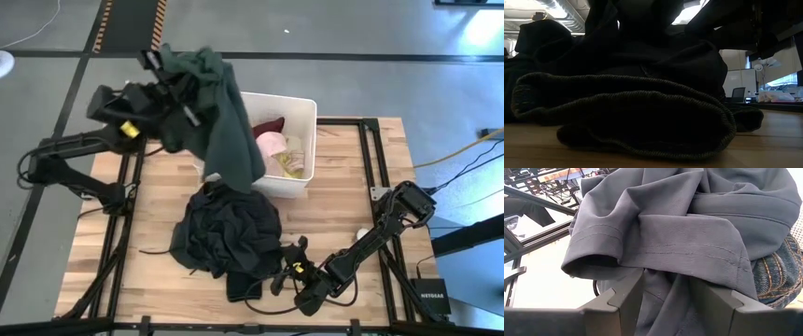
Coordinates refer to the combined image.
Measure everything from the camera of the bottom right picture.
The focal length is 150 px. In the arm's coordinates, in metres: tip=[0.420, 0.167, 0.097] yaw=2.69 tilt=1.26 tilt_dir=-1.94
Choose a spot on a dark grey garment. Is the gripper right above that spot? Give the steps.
Dark grey garment: at (664, 284)
Going straight down, the gripper lands at: (667, 278)
Error right in the picture ≈ -0.001 m
Error up in the picture ≈ -0.009 m
Picture right, in the arm's axes = (cos(yaw), sin(yaw)) = (cos(2.69), sin(2.69)) = (-0.900, 0.436)
Picture up, in the arm's axes = (-sin(yaw), cos(yaw)) = (-0.436, -0.900)
Move = error right · picture right + error up · picture up = -0.001 · (-0.900, 0.436) + (-0.009) · (-0.436, -0.900) = (0.005, 0.008) m
Target = tip + move = (0.420, 0.167) + (0.005, 0.008) = (0.425, 0.175) m
Distance to move = √(0.005² + 0.008²) = 0.009 m
Lined up (within 0.02 m)? 0.009 < 0.02, so yes
